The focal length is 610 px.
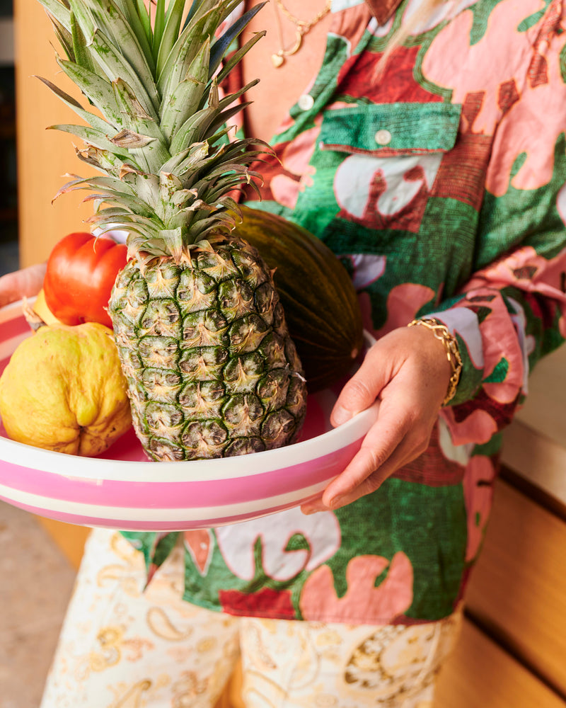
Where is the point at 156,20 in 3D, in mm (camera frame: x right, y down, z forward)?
(-108, -285, 522)

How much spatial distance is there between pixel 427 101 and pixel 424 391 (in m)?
0.36

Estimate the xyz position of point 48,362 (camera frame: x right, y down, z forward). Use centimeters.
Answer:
(-23, 1, 59)

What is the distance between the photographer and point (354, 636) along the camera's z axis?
0.82m

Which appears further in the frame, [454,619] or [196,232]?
[454,619]

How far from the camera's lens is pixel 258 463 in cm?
50

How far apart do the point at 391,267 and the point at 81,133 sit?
40 cm

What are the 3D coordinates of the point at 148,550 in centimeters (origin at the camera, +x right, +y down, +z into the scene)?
(-18, 27, 84)

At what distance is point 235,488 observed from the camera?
19.5 inches

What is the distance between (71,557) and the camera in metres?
1.97

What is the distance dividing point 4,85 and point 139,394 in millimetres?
4059

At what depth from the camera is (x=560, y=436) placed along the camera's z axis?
2.94ft

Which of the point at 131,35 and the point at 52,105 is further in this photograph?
the point at 52,105

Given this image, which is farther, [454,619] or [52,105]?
[52,105]

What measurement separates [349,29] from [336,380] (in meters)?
0.42

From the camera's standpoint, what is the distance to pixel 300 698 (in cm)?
86

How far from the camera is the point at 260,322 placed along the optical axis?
561 mm

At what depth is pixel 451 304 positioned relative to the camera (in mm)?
779

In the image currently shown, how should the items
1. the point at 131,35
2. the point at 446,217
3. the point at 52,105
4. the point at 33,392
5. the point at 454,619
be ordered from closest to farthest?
the point at 131,35, the point at 33,392, the point at 446,217, the point at 454,619, the point at 52,105

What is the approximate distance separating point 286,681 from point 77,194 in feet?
3.85

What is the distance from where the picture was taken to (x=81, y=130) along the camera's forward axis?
20.7 inches

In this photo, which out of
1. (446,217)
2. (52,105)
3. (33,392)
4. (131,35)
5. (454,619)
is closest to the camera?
(131,35)

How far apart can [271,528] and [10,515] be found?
5.66ft
